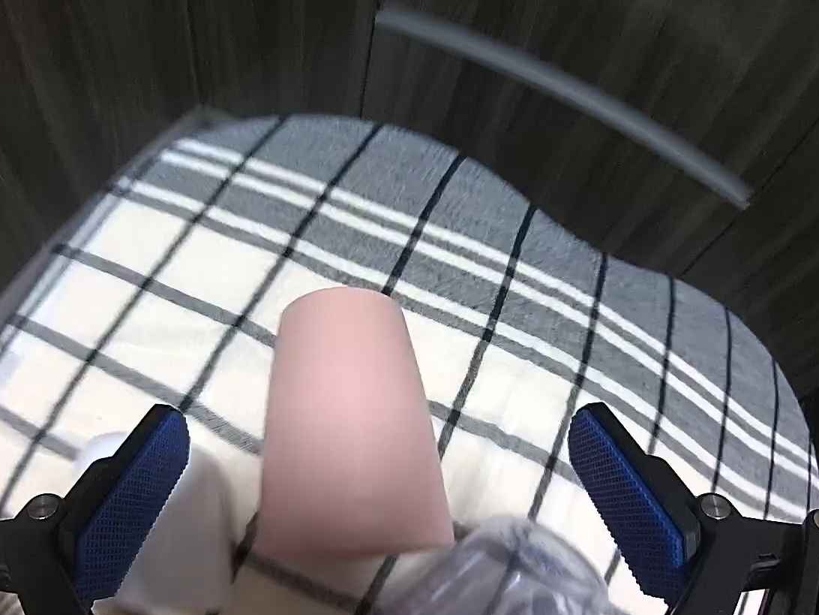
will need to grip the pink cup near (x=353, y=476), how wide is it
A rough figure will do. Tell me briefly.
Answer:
62 mm, roughly.
